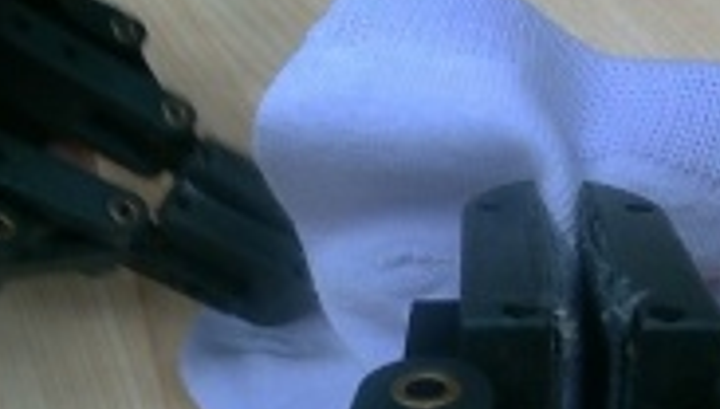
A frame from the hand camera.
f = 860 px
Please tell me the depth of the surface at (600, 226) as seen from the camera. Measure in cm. 8.9
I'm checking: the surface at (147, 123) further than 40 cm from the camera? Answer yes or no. no
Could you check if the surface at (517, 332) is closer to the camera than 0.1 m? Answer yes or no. yes
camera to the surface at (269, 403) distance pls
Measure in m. 0.194
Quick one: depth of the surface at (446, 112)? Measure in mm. 98
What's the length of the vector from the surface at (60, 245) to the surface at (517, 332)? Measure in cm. 11.7
